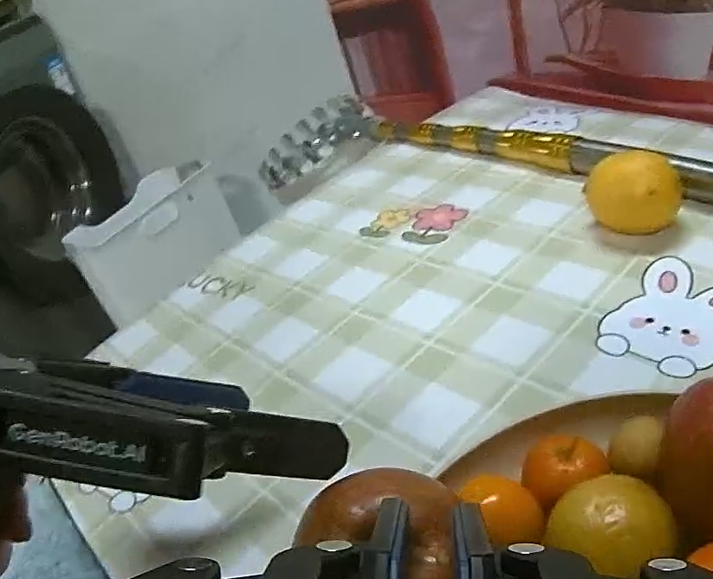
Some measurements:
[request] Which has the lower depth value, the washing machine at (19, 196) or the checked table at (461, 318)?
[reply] checked table
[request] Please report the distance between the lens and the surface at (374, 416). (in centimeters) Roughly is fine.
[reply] 33
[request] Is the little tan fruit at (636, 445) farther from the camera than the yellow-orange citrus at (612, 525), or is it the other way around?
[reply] little tan fruit
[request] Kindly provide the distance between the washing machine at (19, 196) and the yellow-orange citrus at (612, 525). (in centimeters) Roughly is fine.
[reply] 150
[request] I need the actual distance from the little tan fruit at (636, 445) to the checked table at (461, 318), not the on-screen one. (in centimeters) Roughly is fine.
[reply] 16
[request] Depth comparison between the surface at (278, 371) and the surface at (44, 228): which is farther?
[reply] surface at (44, 228)
